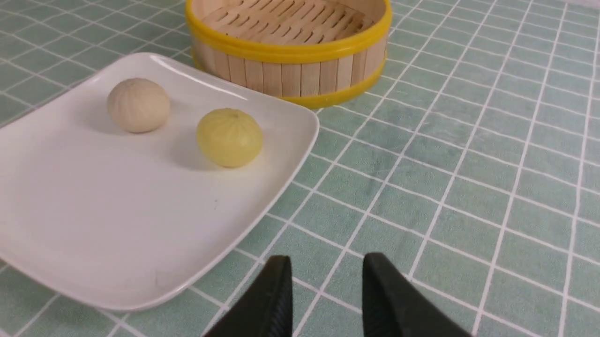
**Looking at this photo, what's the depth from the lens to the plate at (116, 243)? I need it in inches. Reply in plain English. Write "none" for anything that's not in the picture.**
It's about 11.9 inches away.

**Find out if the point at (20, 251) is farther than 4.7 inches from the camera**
Yes.

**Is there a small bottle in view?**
No.

